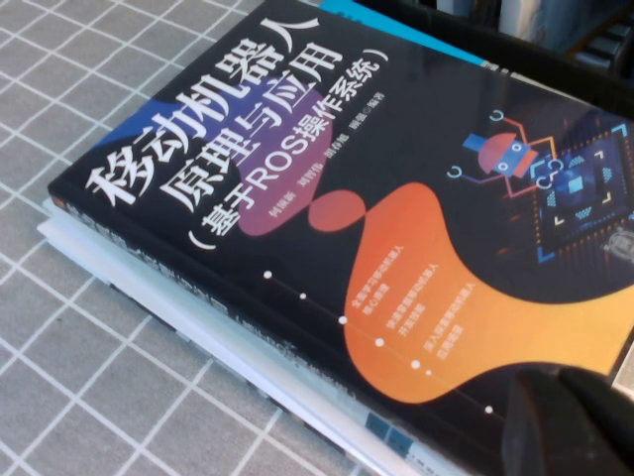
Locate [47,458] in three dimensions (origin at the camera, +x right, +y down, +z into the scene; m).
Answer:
(-0.131, 0.102, 0.297)

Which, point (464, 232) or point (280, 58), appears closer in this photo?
point (464, 232)

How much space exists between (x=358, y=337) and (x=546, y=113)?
138mm

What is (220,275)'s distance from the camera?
24.3cm

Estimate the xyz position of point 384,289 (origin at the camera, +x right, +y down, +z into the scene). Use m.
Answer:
(0.027, 0.015, 0.232)

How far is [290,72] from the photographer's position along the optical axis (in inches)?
12.02

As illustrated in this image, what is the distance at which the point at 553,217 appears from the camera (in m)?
0.242

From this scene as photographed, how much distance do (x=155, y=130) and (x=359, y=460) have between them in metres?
0.176

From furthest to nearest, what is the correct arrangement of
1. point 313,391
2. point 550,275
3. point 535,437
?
point 313,391 → point 550,275 → point 535,437

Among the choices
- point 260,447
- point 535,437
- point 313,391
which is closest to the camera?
point 535,437

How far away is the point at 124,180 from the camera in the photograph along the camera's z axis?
0.890 feet

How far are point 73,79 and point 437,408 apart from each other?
0.379 m

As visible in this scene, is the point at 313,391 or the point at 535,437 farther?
the point at 313,391

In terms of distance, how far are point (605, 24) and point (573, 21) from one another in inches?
2.44

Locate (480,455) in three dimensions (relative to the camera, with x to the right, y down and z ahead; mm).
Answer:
(54, 67, 197)

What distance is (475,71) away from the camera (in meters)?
0.292

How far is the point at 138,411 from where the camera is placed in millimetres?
307

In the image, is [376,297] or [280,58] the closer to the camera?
[376,297]

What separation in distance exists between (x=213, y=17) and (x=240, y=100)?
0.217 meters

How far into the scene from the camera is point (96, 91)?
1.459 ft

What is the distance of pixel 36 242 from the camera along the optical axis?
0.371m

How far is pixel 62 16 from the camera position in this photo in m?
0.497
